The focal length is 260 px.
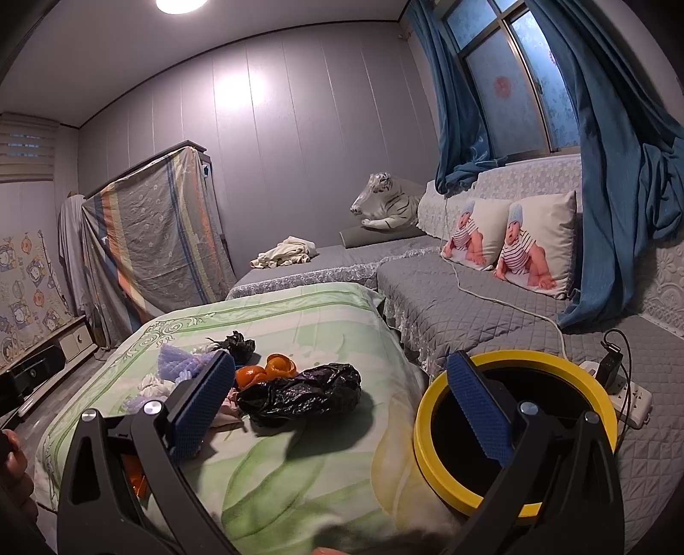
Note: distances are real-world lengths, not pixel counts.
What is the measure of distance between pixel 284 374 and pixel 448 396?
224mm

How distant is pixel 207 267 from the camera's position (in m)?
1.936

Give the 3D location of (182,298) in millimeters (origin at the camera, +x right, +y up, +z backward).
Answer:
(-1364, -177, -1949)

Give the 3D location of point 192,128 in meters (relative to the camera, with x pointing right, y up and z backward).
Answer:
(-1.559, 1.552, -2.085)

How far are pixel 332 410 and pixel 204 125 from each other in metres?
2.871

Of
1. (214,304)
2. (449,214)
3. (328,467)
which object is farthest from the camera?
(449,214)

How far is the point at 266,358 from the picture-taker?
1.454 feet

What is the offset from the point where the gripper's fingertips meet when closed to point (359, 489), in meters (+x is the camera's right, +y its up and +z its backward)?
(0.015, -0.153, -0.048)

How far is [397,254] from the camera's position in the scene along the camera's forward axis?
1666 millimetres

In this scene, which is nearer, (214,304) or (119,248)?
(214,304)

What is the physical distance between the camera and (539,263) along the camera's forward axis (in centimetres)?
74.0

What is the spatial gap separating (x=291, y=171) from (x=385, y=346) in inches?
87.59

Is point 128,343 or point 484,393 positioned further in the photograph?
point 128,343

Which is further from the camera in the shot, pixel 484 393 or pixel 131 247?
pixel 131 247

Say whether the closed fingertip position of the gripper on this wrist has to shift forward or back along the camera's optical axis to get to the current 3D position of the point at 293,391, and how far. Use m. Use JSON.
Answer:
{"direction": "forward", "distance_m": 0.123}

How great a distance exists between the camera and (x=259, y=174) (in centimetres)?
228.7

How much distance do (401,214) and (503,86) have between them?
1450mm

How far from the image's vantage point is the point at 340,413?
254mm

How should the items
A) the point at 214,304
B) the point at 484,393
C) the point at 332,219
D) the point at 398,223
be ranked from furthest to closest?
the point at 332,219
the point at 398,223
the point at 214,304
the point at 484,393

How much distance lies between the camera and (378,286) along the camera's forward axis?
149.1 cm

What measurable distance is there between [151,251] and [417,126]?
279.4 centimetres

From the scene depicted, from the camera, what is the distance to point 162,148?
6.859 feet

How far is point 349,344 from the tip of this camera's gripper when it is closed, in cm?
31.8

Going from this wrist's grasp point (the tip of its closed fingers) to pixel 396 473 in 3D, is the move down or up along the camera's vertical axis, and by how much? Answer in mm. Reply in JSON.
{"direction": "down", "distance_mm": 151}

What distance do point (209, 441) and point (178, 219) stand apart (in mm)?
2072

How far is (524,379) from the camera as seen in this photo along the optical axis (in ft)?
1.019

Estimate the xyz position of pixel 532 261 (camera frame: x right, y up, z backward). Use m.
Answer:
(0.691, 0.058, -0.769)
